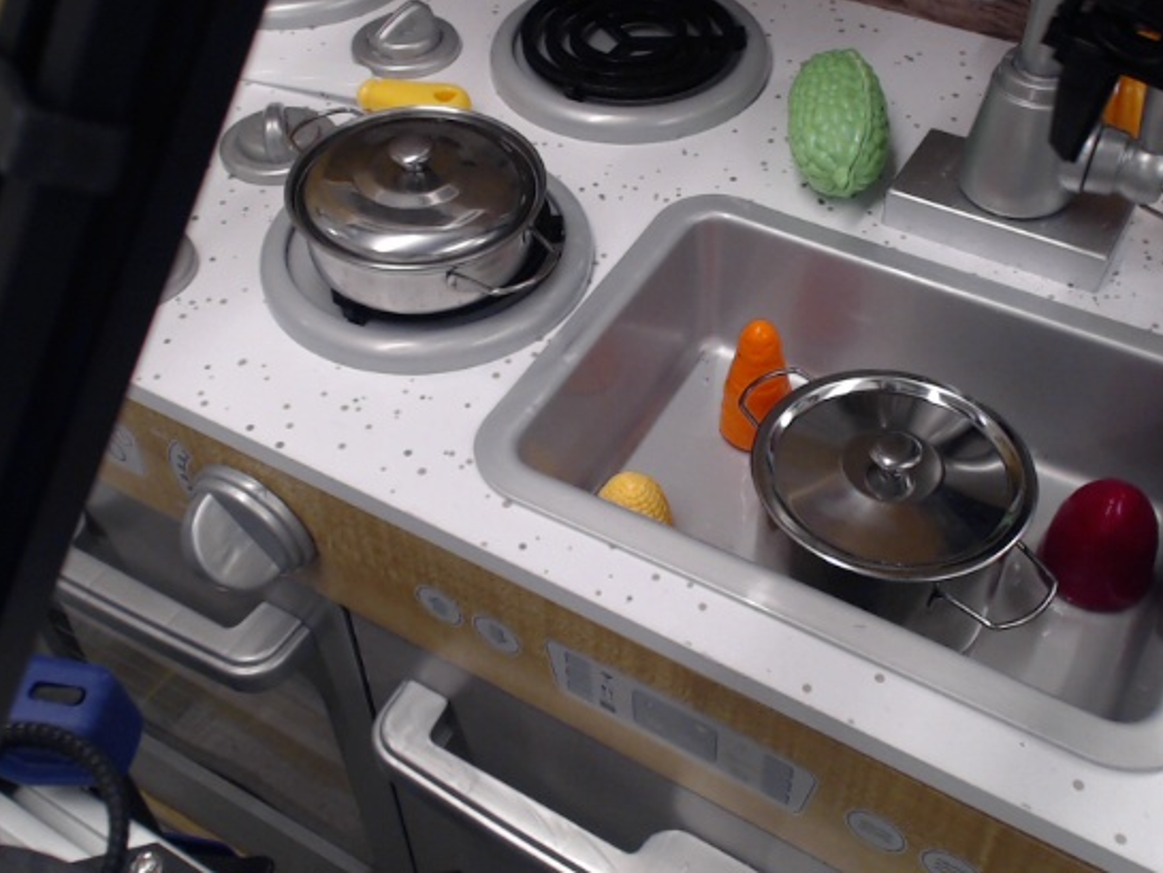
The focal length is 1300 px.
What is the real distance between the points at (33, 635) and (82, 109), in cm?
7.9
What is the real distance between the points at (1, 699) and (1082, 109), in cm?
37.4
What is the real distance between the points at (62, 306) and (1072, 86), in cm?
36.1
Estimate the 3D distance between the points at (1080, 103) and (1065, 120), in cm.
1.0
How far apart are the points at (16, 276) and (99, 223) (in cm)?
1.1
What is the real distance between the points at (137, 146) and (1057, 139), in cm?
37.0
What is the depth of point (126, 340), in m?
0.163
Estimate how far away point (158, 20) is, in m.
0.143
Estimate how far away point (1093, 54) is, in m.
0.420
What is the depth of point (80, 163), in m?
0.146
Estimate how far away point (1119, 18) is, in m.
0.422
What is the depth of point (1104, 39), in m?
0.420
